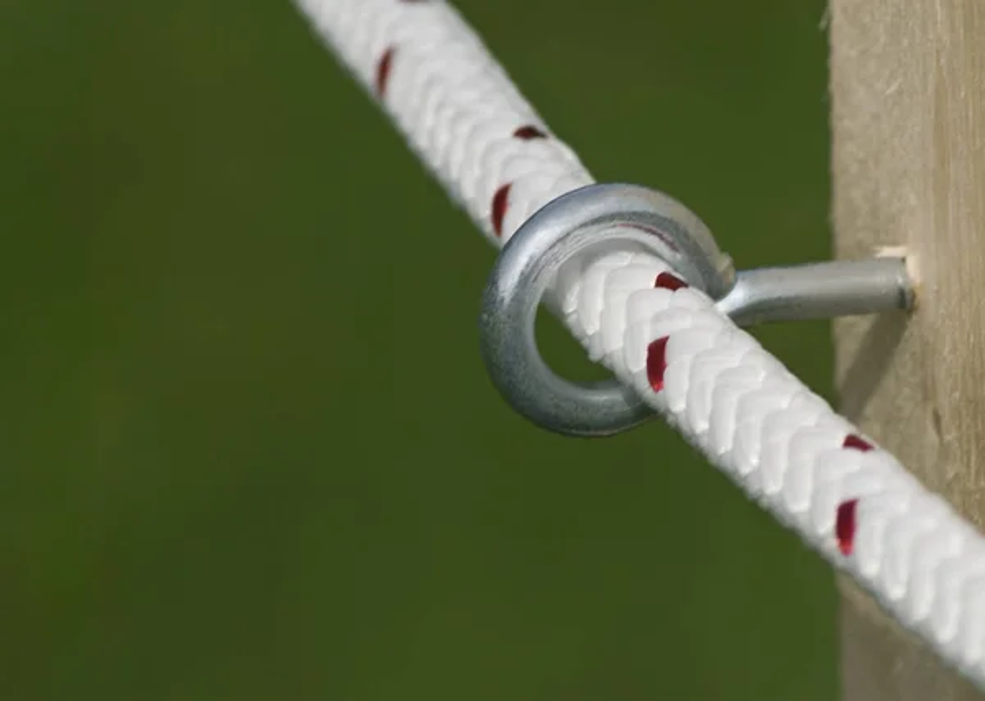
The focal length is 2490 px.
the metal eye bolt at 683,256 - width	2.5 cm
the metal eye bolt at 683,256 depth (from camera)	27.8 cm
